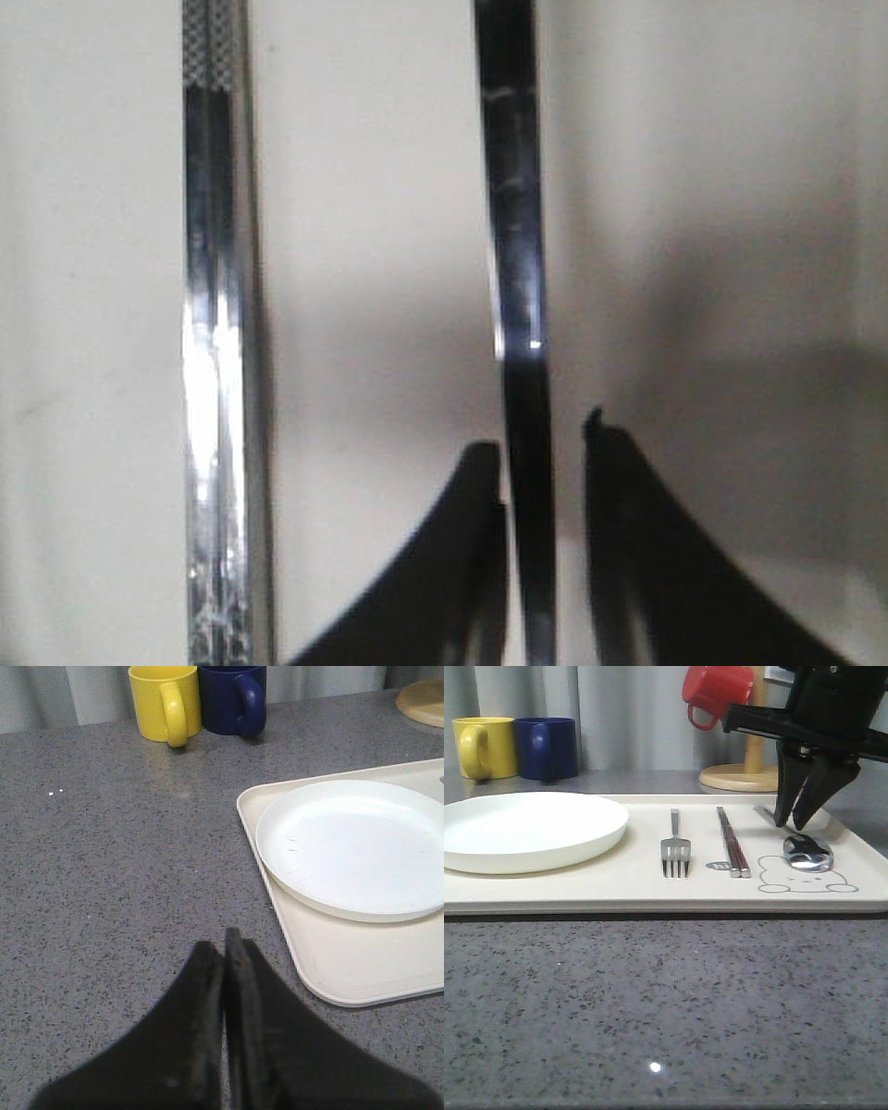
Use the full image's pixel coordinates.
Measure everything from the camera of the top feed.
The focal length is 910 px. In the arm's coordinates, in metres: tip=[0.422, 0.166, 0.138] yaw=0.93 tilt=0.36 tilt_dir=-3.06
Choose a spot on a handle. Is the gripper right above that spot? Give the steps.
Handle: pixel (508, 201)
Going straight down, the gripper lands at: (553, 505)
Gap right in the picture ~ 0.000 m
Gap up in the picture ~ 0.040 m
Picture right, in the arm's axes = (cos(yaw), sin(yaw)) = (cos(0.93), sin(0.93)) = (0.598, 0.802)
Picture up, in the arm's axes = (-sin(yaw), cos(yaw)) = (-0.802, 0.598)
Move = gap right * picture right + gap up * picture up = 0.000 * (0.598, 0.802) + 0.040 * (-0.802, 0.598) = (-0.032, 0.024) m
Goal = tip + move = (0.422, 0.166) + (-0.032, 0.024) = (0.390, 0.190) m
Length of the move = sqrt((-0.032)**2 + 0.024**2) = 0.040 m
Lined up (within 0.02 m)? 0.040 >= 0.02, so no
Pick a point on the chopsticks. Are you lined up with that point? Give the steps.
Chopsticks: pixel (211, 294)
Going straight down, the gripper lands at: (553, 505)
Gap right in the picture ~ -0.057 m
Gap up in the picture ~ 0.024 m
Picture right, in the arm's axes = (cos(yaw), sin(yaw)) = (cos(0.93), sin(0.93)) = (0.598, 0.802)
Picture up, in the arm's axes = (-sin(yaw), cos(yaw)) = (-0.802, 0.598)
Move = gap right * picture right + gap up * picture up = -0.057 * (0.598, 0.802) + 0.024 * (-0.802, 0.598) = (-0.053, -0.031) m
Goal = tip + move = (0.422, 0.166) + (-0.053, -0.031) = (0.369, 0.135) m
Length of the move = sqrt((-0.053)**2 + (-0.031)**2) = 0.061 m
Lined up (within 0.02 m)? 0.061 >= 0.02, so no
